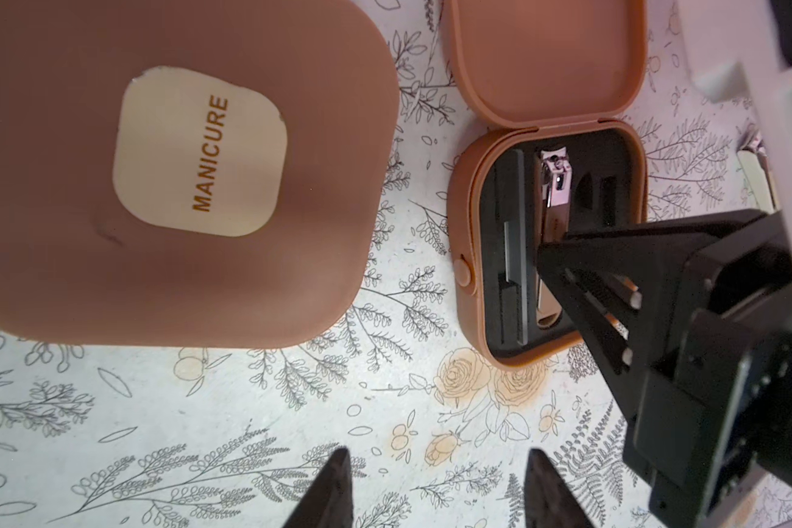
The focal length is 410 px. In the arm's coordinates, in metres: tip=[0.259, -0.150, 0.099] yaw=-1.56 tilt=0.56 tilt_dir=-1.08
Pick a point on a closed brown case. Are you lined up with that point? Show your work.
Closed brown case: at (62, 106)
Going straight down, the gripper lands at: (343, 320)
Gap right in the image ≈ -0.069 m
Gap up in the image ≈ 0.076 m
Image right, in the arm's axes = (cos(yaw), sin(yaw)) = (cos(-1.56), sin(-1.56)) = (0.011, -1.000)
Image up, in the arm's axes = (-sin(yaw), cos(yaw)) = (1.000, 0.011)
Move = gap right · image right + gap up · image up = -0.069 · (0.011, -1.000) + 0.076 · (1.000, 0.011) = (0.075, 0.070) m
New position = tip + move = (0.259, -0.150) + (0.075, 0.070) = (0.334, -0.080) m
Distance to move = √(0.075² + 0.070²) = 0.103 m
Lined up (within 0.02 m)? 0.103 ≥ 0.02, so no
